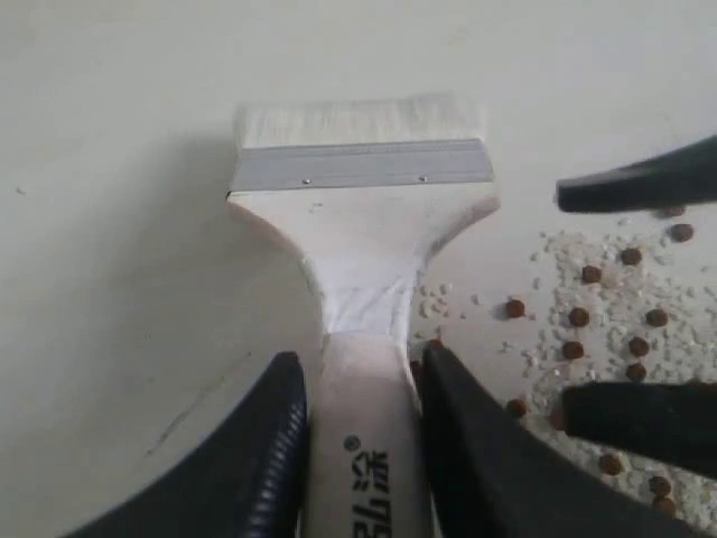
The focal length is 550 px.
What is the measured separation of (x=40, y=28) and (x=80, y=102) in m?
0.048

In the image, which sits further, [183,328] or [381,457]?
[183,328]

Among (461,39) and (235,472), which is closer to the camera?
(235,472)

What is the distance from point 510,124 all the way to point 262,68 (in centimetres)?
12.3

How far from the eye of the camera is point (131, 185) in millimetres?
270

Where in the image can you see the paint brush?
(361, 240)

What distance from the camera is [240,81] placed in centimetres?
27.4

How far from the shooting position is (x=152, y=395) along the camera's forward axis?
25.1 cm

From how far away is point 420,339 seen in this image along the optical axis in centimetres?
24.2

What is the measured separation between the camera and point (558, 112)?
0.258 metres

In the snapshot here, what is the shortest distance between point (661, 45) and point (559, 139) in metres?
0.065

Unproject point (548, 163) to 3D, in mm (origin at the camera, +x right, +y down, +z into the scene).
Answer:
(88, -37, 255)

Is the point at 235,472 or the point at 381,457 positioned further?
the point at 381,457

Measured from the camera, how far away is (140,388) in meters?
0.253

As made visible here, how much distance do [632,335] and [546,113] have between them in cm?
10.6

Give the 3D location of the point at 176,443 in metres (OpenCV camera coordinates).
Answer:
(-0.080, 0.088, 0.246)

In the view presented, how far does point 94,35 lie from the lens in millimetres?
284

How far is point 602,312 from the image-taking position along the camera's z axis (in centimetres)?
23.8
